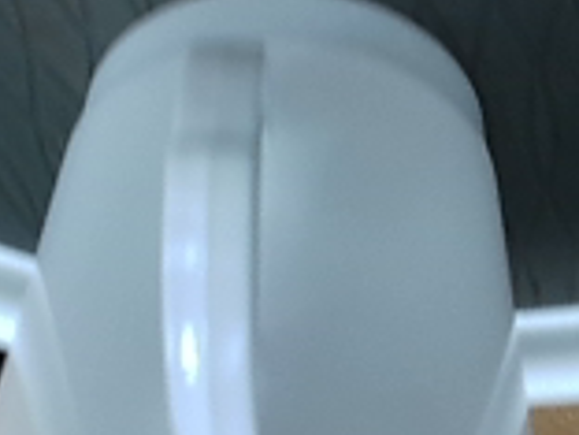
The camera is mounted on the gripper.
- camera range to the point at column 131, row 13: 0.16 metres.
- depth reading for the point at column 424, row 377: 0.12 metres.
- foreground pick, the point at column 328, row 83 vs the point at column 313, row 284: The point at column 313, row 284.
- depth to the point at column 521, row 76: 0.17 metres.
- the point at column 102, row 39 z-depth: 0.17 metres.
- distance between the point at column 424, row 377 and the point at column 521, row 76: 0.06 metres.
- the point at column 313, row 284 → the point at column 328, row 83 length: 0.03 metres.
